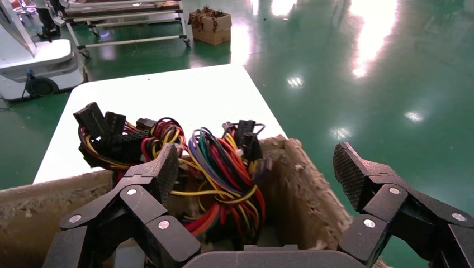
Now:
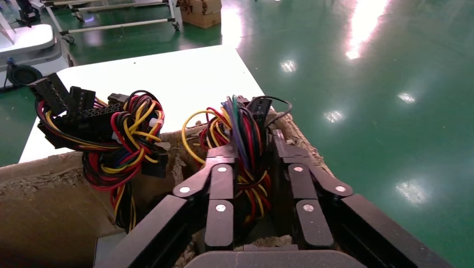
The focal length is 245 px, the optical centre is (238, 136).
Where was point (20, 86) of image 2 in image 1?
[37, 96]
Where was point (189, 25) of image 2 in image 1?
[199, 42]
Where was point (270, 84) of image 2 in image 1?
[278, 100]
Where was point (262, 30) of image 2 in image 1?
[271, 48]
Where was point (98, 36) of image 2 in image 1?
[112, 50]
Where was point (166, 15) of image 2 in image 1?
[178, 32]
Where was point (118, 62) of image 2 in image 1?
[133, 78]
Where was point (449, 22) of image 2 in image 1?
[455, 44]
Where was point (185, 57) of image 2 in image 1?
[197, 76]
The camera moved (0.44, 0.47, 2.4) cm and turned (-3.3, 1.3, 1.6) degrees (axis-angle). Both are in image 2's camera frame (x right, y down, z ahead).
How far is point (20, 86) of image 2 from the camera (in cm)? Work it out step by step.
Match in image 1: (37, 96)
Lens distortion: small
Without the rotation = (37, 96) rotated by (3.3, -1.3, -1.6) degrees = (24, 86)
Disparity in x = 24 - 20 = 4 px, too small to triangulate
Depth ≈ 191.5 cm
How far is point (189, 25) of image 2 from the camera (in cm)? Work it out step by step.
Match in image 1: (199, 42)
Lens distortion: small
Without the rotation = (199, 42) rotated by (3.3, -1.3, -1.6) degrees = (189, 26)
Disparity in y = 26 - 25 = 1 px, too small to triangulate
Depth ≈ 274.0 cm
